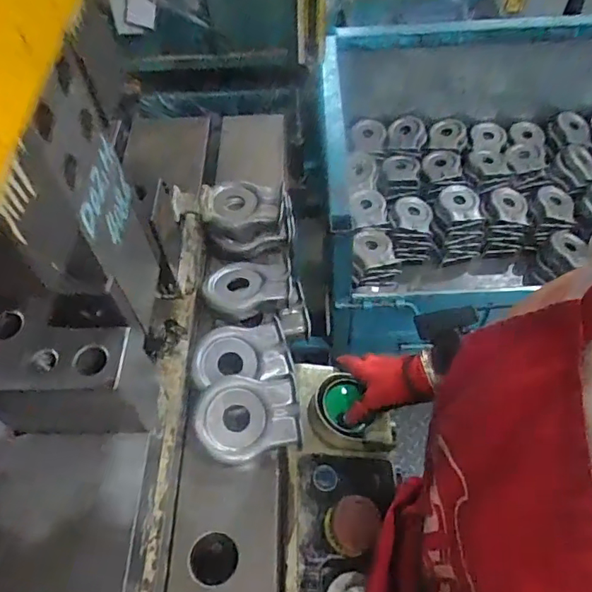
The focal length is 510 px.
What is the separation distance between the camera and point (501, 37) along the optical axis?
0.97m

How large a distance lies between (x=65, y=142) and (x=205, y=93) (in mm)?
1407

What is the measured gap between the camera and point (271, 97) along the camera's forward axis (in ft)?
5.19

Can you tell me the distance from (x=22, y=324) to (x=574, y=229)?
3.534 feet

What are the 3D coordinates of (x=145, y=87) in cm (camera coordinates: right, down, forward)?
(-48.0, -66.5, 163.7)

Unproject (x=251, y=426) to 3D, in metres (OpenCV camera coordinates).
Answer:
(-0.050, 0.148, 0.584)

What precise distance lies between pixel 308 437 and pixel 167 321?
0.753ft

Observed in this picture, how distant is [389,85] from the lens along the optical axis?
1125 millimetres

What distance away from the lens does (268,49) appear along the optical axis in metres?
1.36

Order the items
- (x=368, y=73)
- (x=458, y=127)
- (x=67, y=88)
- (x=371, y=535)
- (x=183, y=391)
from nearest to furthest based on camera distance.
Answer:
(x=67, y=88) → (x=371, y=535) → (x=183, y=391) → (x=368, y=73) → (x=458, y=127)

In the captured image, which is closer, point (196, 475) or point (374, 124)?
point (196, 475)

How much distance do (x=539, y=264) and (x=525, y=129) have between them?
1.051ft

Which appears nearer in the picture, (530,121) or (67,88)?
(67,88)

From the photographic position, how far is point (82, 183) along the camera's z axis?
0.36 meters

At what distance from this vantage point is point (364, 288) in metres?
1.13

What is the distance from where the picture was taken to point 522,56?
3.328 feet

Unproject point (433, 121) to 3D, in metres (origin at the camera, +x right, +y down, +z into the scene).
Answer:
(0.326, -0.413, 1.218)

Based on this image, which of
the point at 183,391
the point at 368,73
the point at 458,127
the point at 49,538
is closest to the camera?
the point at 49,538

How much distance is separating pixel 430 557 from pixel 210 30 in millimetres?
1447

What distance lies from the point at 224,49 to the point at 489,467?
1.49m

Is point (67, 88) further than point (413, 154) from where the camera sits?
No

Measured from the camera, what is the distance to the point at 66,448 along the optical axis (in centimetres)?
47.1

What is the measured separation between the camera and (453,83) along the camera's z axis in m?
1.09
